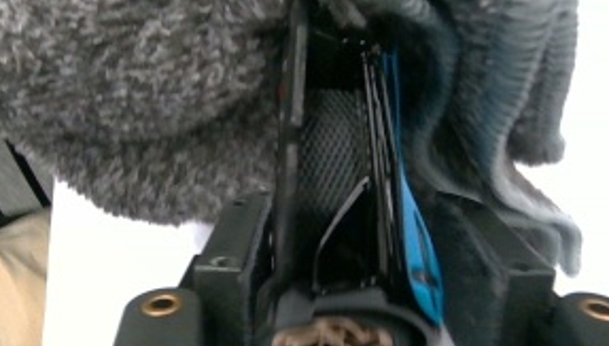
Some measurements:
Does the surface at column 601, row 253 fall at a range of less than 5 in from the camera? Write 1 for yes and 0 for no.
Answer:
0
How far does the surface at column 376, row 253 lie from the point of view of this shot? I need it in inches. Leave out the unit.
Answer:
3.1
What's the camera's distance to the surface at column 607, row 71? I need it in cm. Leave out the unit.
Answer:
28.0
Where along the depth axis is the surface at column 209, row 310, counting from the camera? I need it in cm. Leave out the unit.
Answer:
7.0
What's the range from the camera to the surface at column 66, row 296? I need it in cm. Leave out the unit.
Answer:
19.7
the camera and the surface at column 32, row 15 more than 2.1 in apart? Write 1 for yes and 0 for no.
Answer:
1
